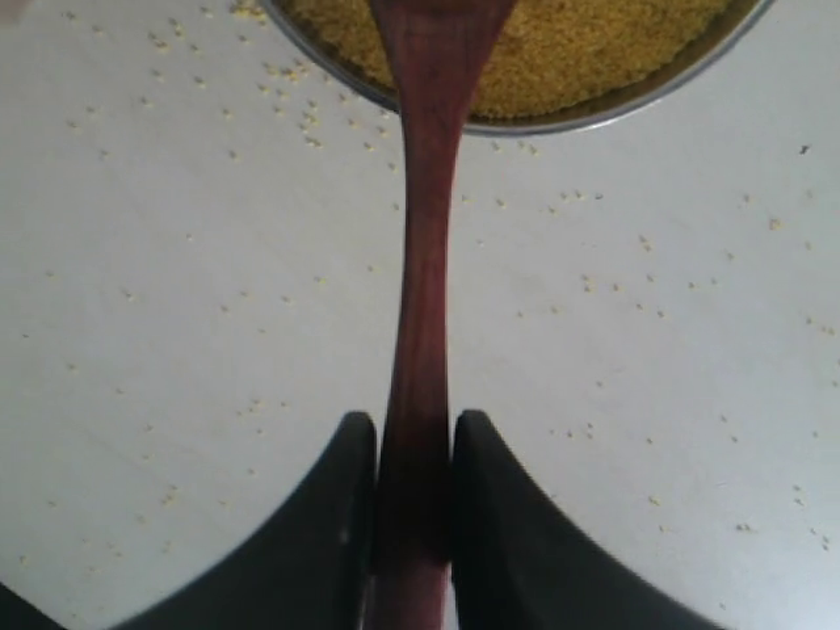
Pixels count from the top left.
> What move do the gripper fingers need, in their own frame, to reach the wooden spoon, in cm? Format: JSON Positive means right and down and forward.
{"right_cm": 0.4, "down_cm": -7.2, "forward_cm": 1.2}
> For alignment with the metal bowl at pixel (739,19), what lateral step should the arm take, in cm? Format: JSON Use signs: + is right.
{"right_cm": 7.4}
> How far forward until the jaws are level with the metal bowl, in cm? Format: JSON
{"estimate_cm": 5.7}
